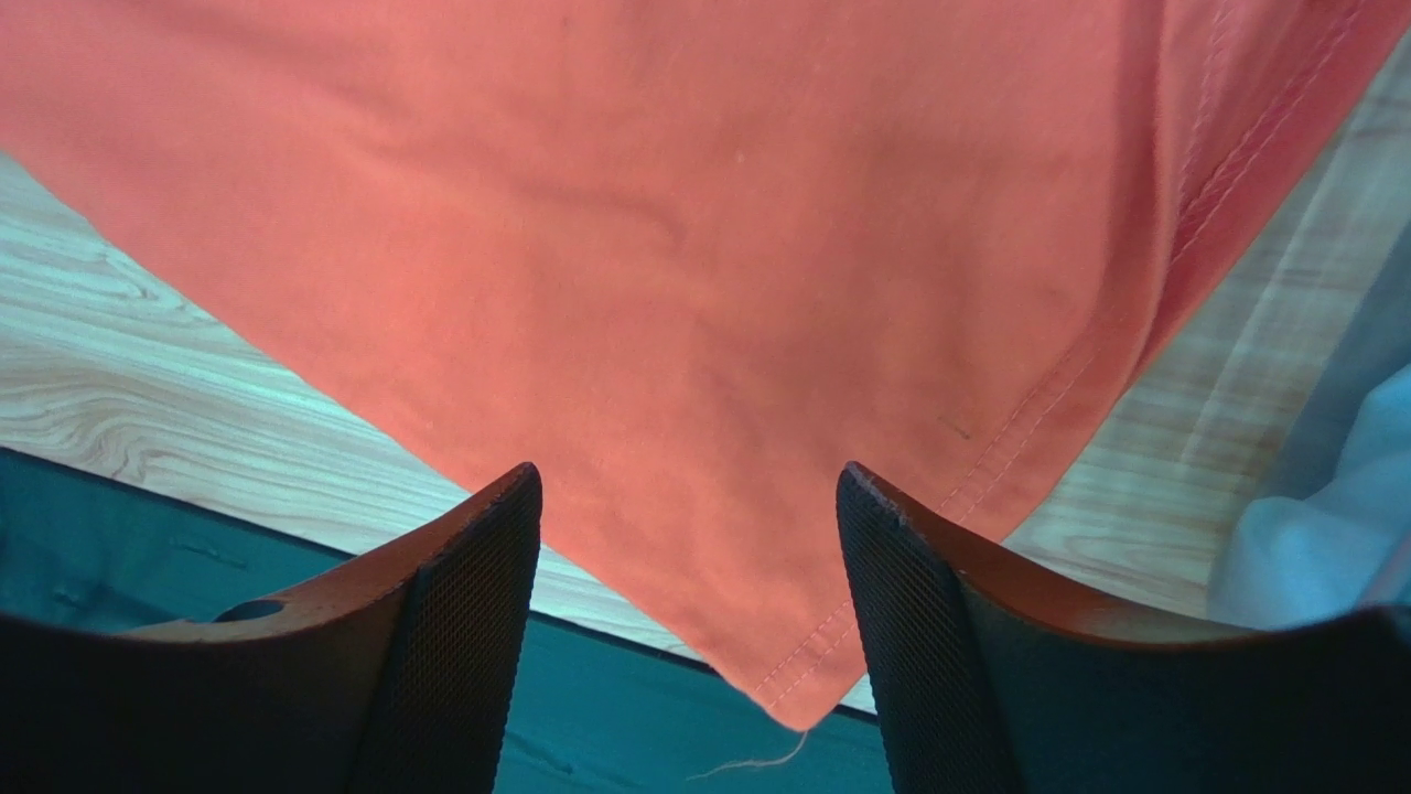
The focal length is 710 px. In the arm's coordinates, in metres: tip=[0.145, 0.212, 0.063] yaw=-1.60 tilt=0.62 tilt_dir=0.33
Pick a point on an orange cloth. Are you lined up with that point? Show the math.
Orange cloth: at (688, 249)
Spot straight below the gripper: (742, 401)
Error right in the image ~ -0.014 m
Error up in the image ~ 0.042 m
Image right, in the arm's axes = (cos(yaw), sin(yaw)) = (cos(-1.60), sin(-1.60)) = (-0.029, -1.000)
Image up, in the arm's axes = (-sin(yaw), cos(yaw)) = (1.000, -0.029)
Move = error right * image right + error up * image up = -0.014 * (-0.029, -1.000) + 0.042 * (1.000, -0.029) = (0.042, 0.013) m
Target = tip + move = (0.145, 0.212) + (0.042, 0.013) = (0.187, 0.225) m
Distance to move = sqrt(0.042**2 + 0.013**2) = 0.044 m
Lined up (within 0.02 m)? 0.044 >= 0.02, so no
